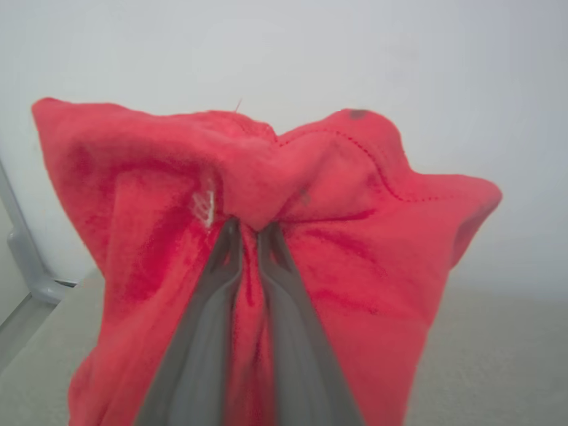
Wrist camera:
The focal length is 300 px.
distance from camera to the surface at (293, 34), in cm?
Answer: 41.9
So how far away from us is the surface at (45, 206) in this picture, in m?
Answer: 0.621
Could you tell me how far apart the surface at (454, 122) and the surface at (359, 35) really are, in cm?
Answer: 19.0
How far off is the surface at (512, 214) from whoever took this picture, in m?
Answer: 0.525
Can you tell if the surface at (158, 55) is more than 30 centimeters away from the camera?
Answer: Yes.
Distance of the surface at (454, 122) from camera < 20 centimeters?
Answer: No.
